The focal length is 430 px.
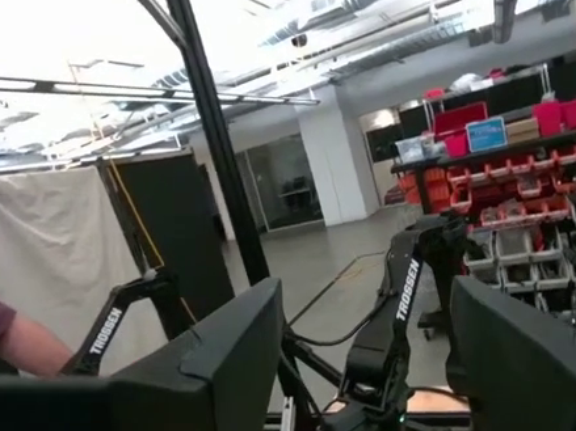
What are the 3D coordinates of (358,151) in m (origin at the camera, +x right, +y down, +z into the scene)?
(0.964, -0.865, 5.679)

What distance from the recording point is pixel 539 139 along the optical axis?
1.946 m

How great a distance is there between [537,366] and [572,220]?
2.319 m

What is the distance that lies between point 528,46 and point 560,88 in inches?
36.64

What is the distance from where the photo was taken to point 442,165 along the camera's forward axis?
2.252m

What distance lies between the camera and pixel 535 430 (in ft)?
0.218

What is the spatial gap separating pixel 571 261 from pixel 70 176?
272.3 centimetres

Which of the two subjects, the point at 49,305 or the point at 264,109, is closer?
the point at 49,305

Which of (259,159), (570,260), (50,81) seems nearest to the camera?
(570,260)

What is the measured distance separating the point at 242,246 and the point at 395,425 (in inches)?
16.75

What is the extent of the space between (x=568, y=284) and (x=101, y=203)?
2606 millimetres

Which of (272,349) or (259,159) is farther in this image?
(259,159)

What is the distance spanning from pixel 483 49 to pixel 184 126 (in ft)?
12.124

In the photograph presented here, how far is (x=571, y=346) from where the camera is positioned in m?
0.063

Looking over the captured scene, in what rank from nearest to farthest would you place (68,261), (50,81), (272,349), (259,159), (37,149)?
(272,349), (68,261), (50,81), (37,149), (259,159)

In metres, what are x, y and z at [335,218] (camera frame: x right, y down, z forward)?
(0.663, 0.037, 5.843)

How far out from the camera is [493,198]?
2.173m

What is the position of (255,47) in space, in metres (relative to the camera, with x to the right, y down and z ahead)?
(-0.328, -1.733, 4.442)

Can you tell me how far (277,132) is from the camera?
19.176 feet

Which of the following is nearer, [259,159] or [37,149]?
[37,149]

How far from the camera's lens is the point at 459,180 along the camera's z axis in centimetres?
218.7

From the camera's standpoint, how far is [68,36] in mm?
3784

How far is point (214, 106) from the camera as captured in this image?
79.6 centimetres
